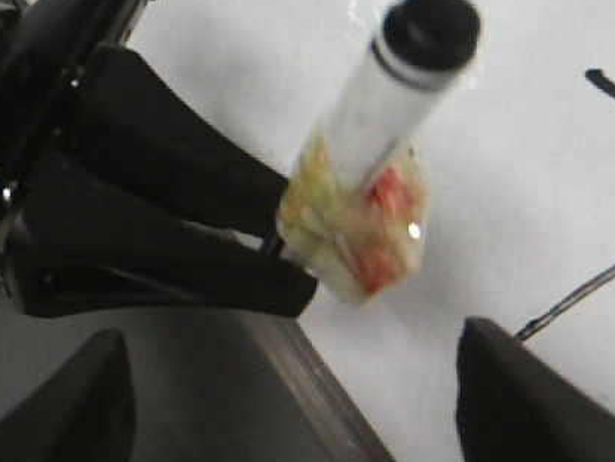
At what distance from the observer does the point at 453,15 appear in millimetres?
110

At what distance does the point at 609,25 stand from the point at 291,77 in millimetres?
116

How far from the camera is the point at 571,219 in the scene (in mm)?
207

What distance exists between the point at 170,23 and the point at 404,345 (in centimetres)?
17.8

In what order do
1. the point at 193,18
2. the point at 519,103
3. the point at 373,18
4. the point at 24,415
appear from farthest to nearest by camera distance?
the point at 193,18 > the point at 373,18 > the point at 519,103 > the point at 24,415

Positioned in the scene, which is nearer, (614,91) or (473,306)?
(614,91)

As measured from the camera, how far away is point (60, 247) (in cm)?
16.3

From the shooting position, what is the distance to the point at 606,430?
0.269ft

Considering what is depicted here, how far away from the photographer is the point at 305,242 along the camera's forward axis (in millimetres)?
177

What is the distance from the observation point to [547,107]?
21.1 centimetres

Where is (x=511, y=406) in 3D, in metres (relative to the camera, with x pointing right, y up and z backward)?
(0.025, -0.022, -0.093)

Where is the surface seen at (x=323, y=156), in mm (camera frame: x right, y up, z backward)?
(4, 17, -165)

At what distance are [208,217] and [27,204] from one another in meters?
0.048

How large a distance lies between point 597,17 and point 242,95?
138mm

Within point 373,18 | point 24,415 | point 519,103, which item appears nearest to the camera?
point 24,415

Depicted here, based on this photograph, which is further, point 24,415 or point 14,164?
point 14,164

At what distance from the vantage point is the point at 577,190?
206 mm

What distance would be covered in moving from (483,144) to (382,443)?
10.5cm

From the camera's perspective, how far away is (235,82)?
0.957 feet

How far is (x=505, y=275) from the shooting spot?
0.219 m

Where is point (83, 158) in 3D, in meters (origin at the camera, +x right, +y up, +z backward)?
(-0.055, 0.018, -0.179)

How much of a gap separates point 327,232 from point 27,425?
97 millimetres

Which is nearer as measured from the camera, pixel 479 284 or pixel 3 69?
pixel 3 69
